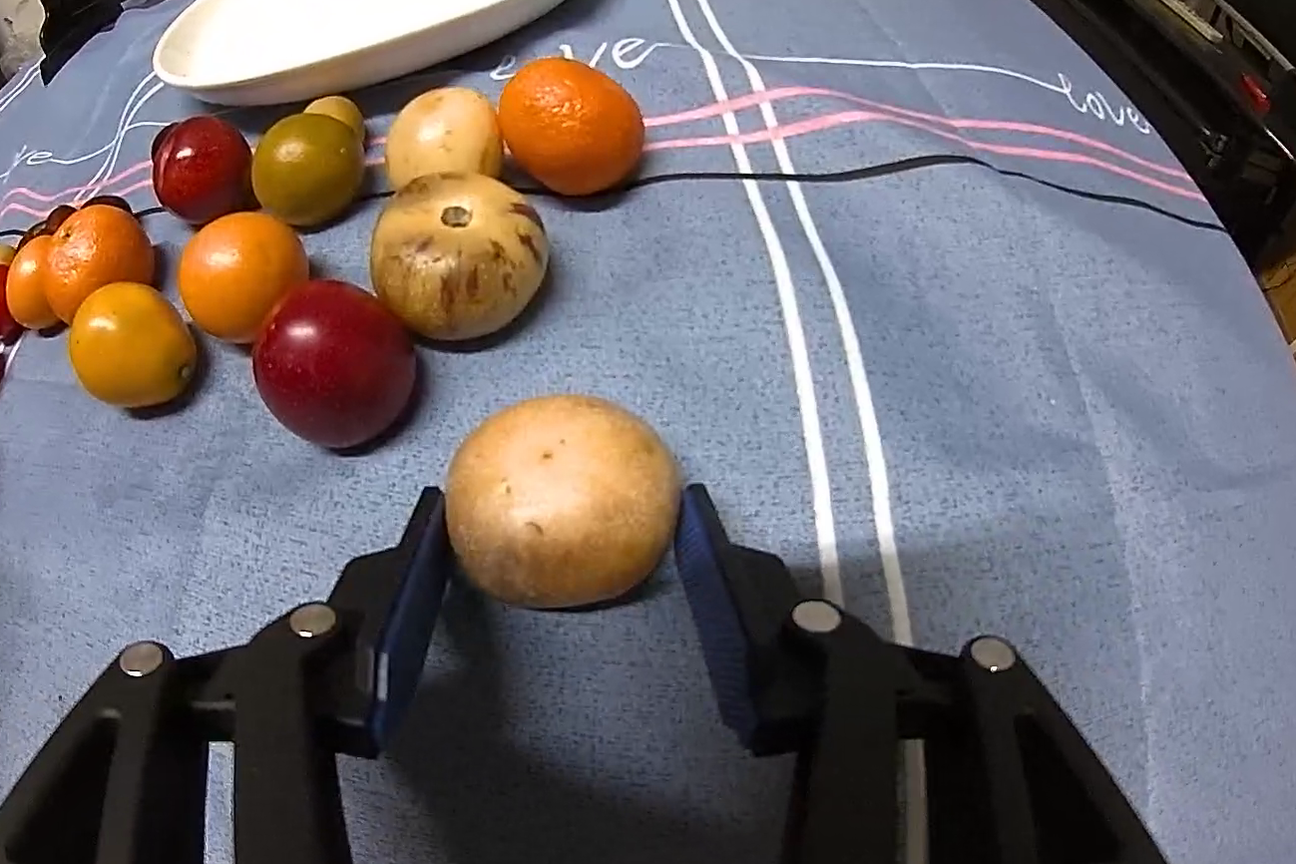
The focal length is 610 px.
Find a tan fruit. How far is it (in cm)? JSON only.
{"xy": [562, 508], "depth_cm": 9.9}
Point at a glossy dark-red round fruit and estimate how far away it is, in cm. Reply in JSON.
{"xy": [334, 359], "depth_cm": 12.3}
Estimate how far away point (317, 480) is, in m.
0.137
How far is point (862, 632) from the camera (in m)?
0.068
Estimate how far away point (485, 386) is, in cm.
14.7
